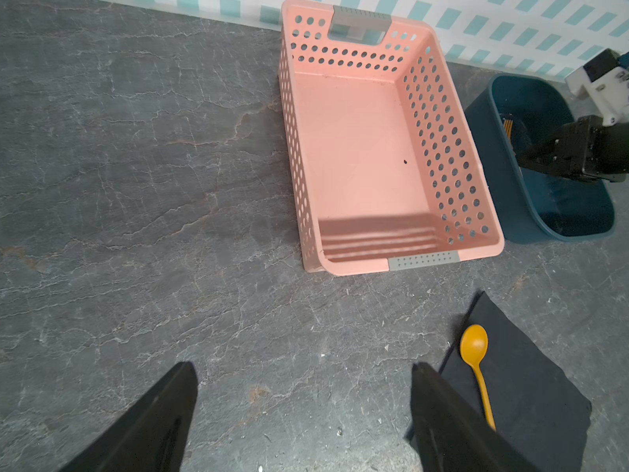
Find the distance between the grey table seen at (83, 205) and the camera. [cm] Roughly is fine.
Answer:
25
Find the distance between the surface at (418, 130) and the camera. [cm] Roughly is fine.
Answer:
39
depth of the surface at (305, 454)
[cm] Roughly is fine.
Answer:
26
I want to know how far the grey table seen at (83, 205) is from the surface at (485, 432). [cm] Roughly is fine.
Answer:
34
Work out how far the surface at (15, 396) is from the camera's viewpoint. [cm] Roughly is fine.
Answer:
21
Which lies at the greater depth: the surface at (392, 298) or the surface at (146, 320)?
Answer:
surface at (392, 298)
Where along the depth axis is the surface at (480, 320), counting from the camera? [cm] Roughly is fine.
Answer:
35
